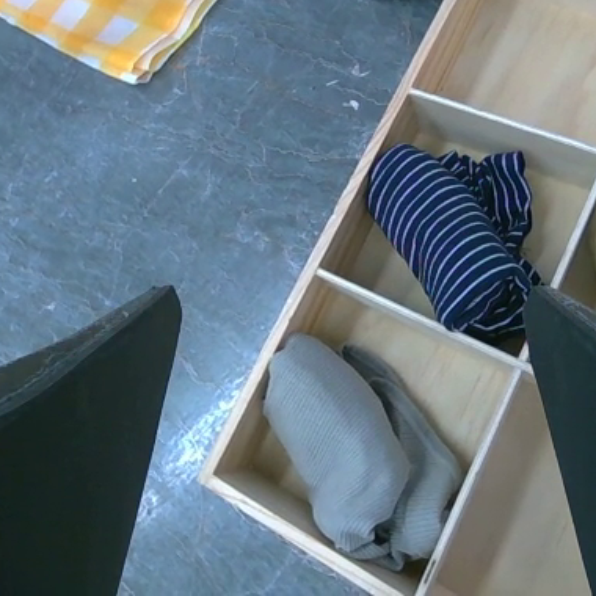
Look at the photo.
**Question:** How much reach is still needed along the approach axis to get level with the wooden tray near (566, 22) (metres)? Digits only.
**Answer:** 0.250

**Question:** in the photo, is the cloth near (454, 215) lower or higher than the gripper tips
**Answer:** higher

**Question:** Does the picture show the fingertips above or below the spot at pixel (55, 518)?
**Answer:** above

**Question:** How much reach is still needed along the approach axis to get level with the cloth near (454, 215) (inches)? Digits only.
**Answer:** 4.2

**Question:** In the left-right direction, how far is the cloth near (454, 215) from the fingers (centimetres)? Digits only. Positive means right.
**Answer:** 4.6

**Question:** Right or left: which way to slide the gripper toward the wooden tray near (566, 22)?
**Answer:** right

